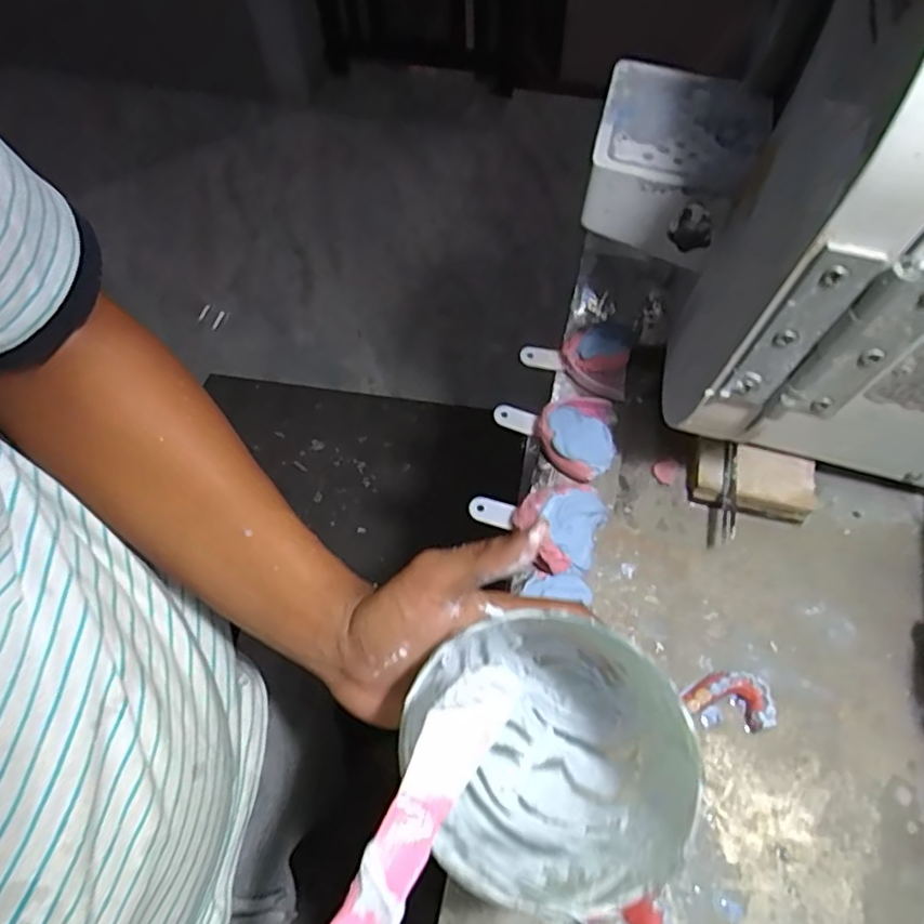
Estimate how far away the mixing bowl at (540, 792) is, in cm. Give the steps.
Edge pixels: (550, 610), (550, 921)
True size ≈ 15.0 cm
Size in pixels = 921 − 610 = 311 px
Focal length ≈ 620 px
Distance from the camera = focal length × true size ÷ size in pixels = 620 × 15.0 ÷ 311 = 29.9 cm
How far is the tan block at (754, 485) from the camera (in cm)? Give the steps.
Edge pixels: (692, 467), (815, 494)
True size ≈ 9.9 cm
Size in pixels = √((815 − 692)² + (494 − 467)²) = 126 px
Distance from the camera = focal length × true size ÷ size in pixels = 620 × 9.9 ÷ 126 = 48.7 cm
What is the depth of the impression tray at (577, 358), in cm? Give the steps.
Edge pixels: (519, 351), (625, 380)
True size ≈ 9.8 cm
Size in pixels = √((625 − 519)² + (380 − 351)²) = 110 px
Distance from the camera = focal length × true size ÷ size in pixels = 620 × 9.8 ÷ 110 = 55.2 cm
